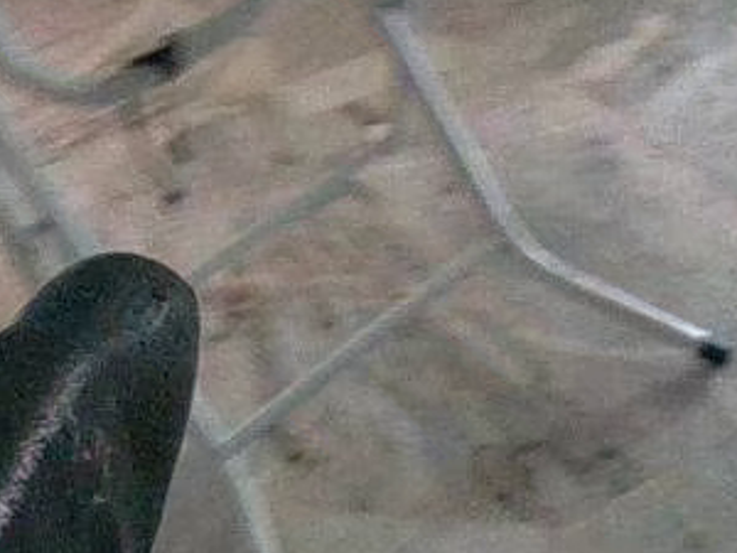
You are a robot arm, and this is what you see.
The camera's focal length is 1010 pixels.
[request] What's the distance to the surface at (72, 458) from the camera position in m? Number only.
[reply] 0.071
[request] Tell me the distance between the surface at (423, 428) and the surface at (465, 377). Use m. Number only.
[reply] 0.070
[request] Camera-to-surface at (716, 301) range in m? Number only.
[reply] 0.979
